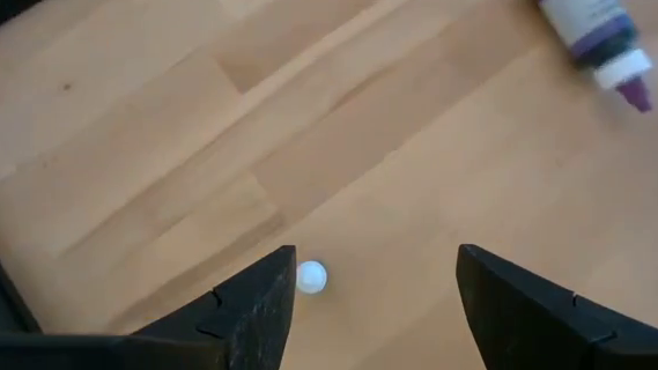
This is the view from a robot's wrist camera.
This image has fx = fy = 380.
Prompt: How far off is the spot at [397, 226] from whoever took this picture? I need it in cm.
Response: 24.2 centimetres.

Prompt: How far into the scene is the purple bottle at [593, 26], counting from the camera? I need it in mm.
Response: 236 millimetres.

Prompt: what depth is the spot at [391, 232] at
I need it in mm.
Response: 241 millimetres.

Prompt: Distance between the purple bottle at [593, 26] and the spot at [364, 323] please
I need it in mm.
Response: 237 millimetres.

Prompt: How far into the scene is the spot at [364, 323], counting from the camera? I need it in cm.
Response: 23.1 centimetres.

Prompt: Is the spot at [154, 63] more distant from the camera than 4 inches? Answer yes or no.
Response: Yes.

